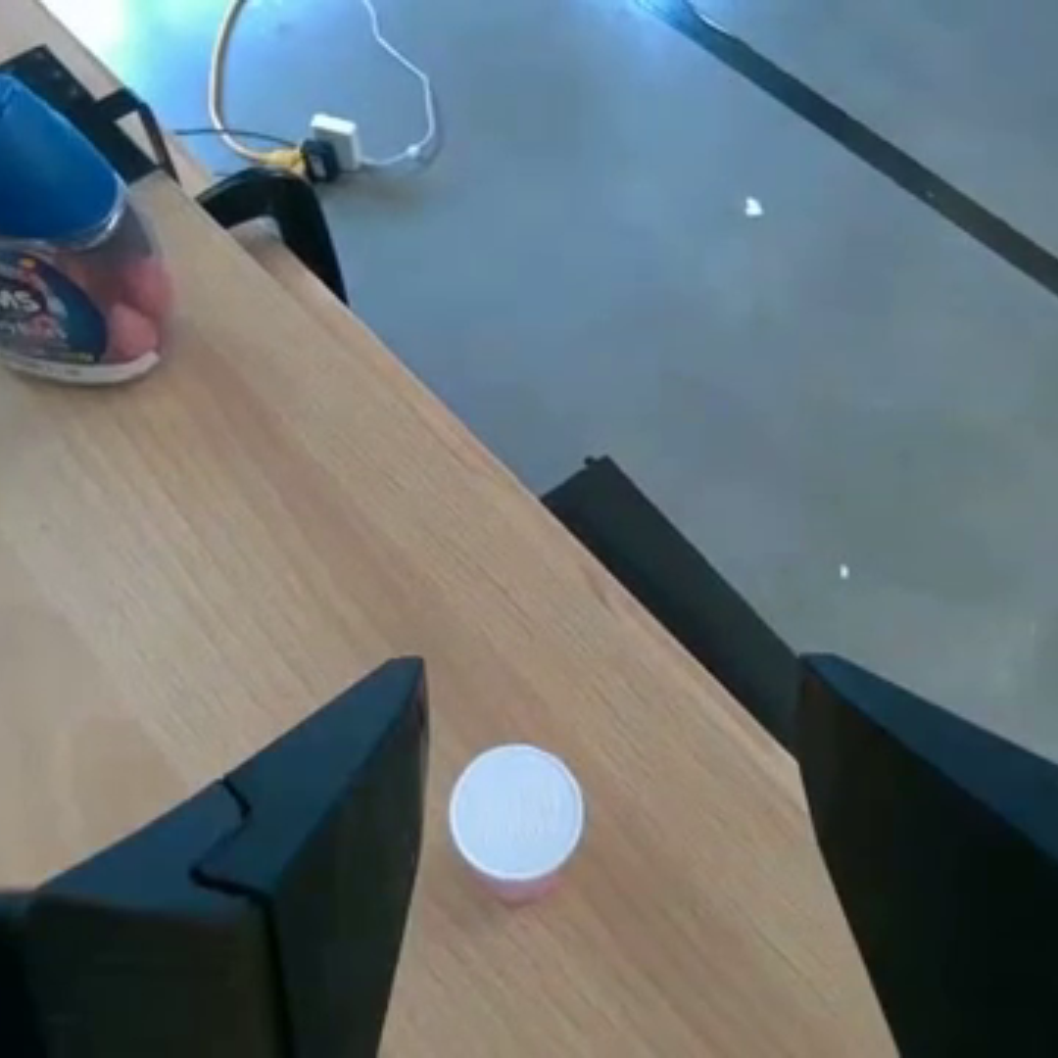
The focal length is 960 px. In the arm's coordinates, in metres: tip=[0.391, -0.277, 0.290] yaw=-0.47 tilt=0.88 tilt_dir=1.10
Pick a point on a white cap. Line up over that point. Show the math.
White cap: at (518, 815)
Spot straight below the gripper: (584, 900)
Gap right in the image ≈ -0.014 m
Gap up in the image ≈ 0.006 m
Image right, in the arm's axes = (cos(yaw), sin(yaw)) = (cos(-0.47), sin(-0.47)) = (0.892, -0.453)
Image up, in the arm's axes = (-sin(yaw), cos(yaw)) = (0.453, 0.892)
Move = gap right × image right + gap up × image up = -0.014 × (0.892, -0.453) + 0.006 × (0.453, 0.892) = (-0.010, 0.012) m
New position = tip + move = (0.391, -0.277) + (-0.010, 0.012) = (0.381, -0.265) m
Distance to move = √((-0.010)² + 0.012²) = 0.016 m
Lined up already (within 0.02 m)? 0.016 < 0.02, so yes
